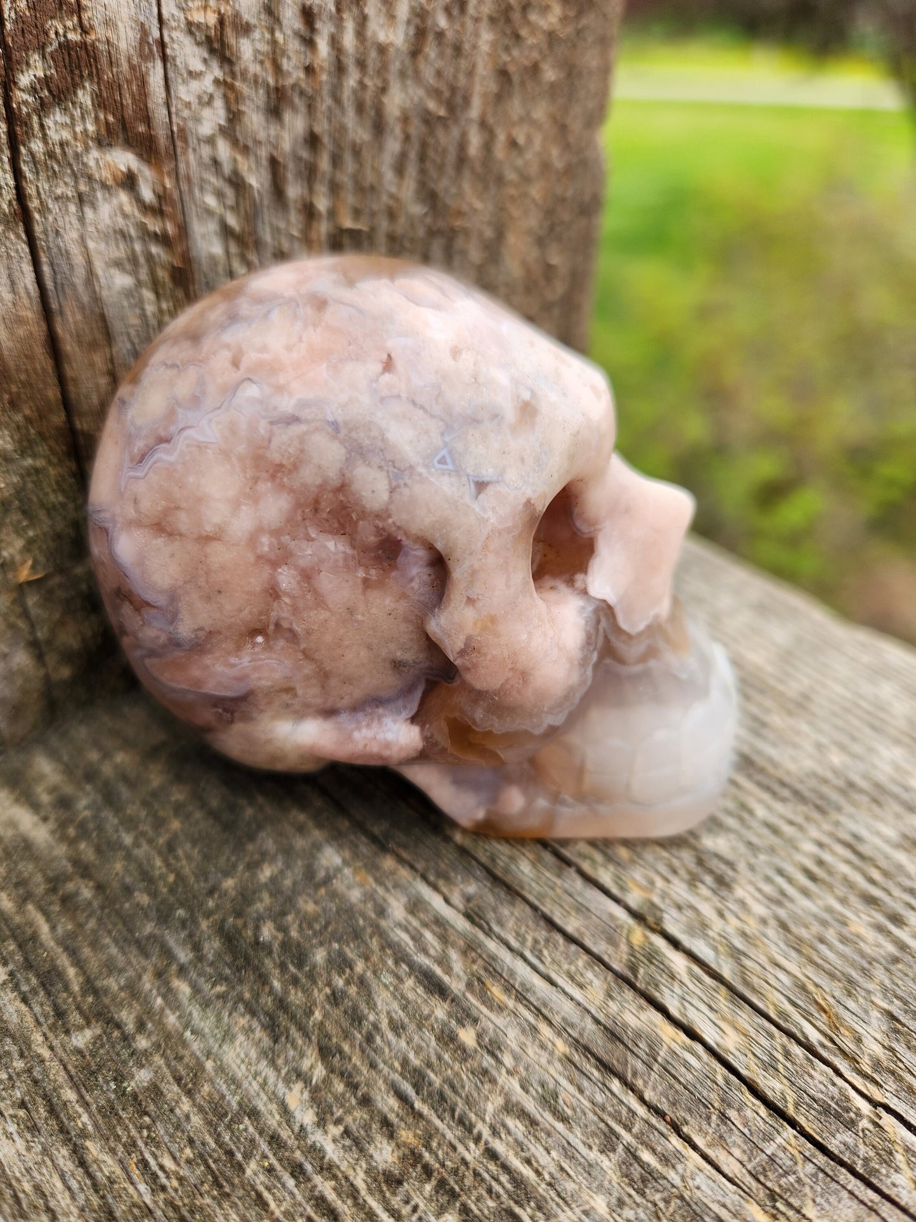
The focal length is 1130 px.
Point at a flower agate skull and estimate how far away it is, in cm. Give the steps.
Location: (407, 553)
Edges: (138, 363), (724, 779)
Size in pixels = √((724 - 138)² + (779 - 363)²) = 719 px
Real size ≈ 7.4 cm
Depth = focal length × real size / size in pixels = 1130 × 7.4 / 719 = 11.6 cm
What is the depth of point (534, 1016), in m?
0.11
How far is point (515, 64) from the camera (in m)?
0.15
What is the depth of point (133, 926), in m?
0.12
